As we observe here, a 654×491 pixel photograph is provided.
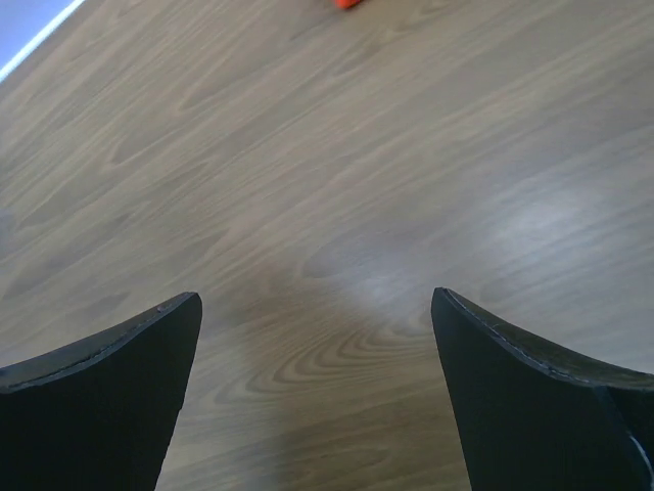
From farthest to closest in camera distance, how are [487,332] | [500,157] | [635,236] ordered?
[500,157] > [635,236] > [487,332]

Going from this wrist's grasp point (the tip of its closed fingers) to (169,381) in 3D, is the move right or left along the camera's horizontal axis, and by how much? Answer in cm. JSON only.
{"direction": "left", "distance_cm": 4.2}

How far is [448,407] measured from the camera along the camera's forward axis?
264 millimetres

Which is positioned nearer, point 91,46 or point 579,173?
point 579,173

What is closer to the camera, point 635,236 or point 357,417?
point 635,236

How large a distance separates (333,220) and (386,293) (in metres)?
0.071

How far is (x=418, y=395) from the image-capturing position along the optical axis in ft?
0.894

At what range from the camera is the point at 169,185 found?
0.400m

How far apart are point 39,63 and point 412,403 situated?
24.72 inches

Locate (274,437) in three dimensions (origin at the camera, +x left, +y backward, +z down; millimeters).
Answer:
(43, -315, 148)

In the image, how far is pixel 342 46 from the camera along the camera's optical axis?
1.089 ft

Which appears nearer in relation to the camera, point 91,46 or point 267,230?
point 267,230

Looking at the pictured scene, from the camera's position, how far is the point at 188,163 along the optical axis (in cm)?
39.2

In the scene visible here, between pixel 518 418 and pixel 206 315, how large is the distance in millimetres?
314

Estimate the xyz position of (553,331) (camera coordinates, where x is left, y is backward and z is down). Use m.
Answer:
(-0.135, -0.242, 0.050)

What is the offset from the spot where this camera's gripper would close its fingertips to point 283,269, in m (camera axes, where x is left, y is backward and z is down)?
(0.032, -0.182, -0.002)

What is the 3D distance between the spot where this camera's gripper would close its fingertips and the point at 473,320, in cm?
6.0

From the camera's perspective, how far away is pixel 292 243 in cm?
33.0

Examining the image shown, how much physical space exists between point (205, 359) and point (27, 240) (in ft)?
1.060

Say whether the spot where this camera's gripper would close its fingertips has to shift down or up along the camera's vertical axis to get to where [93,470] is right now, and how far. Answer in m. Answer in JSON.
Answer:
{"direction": "down", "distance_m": 0.027}

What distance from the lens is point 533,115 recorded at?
0.261 metres

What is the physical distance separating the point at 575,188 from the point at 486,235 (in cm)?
5.9

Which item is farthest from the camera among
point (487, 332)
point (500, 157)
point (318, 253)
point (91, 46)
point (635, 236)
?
point (91, 46)

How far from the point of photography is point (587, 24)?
25.4cm

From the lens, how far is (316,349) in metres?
0.309

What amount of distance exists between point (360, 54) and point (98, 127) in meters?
0.324

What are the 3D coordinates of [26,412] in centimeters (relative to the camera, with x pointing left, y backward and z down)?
(4.9, -6.5, 2.7)
